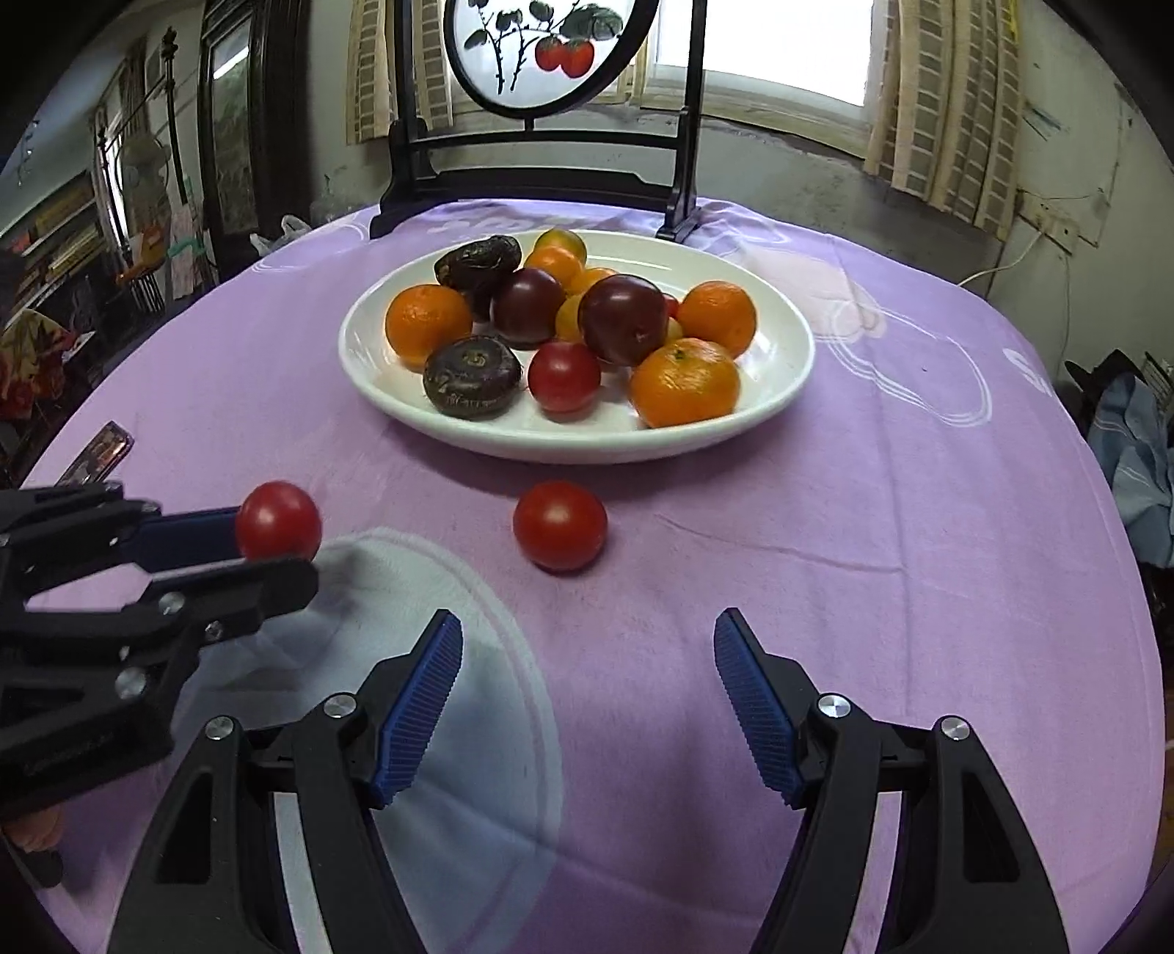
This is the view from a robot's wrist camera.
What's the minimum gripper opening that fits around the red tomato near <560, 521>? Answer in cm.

3.1 cm

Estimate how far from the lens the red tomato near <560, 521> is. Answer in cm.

14.2 cm

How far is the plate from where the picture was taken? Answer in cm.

14.2 cm

